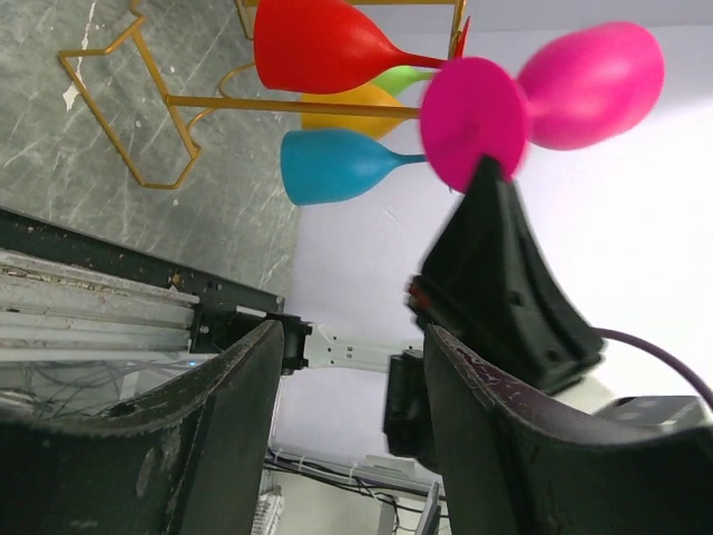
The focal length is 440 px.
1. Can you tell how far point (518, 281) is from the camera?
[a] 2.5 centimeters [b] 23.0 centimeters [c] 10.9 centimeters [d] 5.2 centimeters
b
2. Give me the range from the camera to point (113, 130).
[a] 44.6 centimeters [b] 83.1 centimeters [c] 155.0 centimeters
a
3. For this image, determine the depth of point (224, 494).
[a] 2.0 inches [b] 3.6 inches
b
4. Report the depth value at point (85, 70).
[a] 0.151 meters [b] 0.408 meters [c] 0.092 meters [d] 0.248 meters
b
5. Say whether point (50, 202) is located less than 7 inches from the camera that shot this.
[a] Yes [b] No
b
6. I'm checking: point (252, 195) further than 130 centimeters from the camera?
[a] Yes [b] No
b
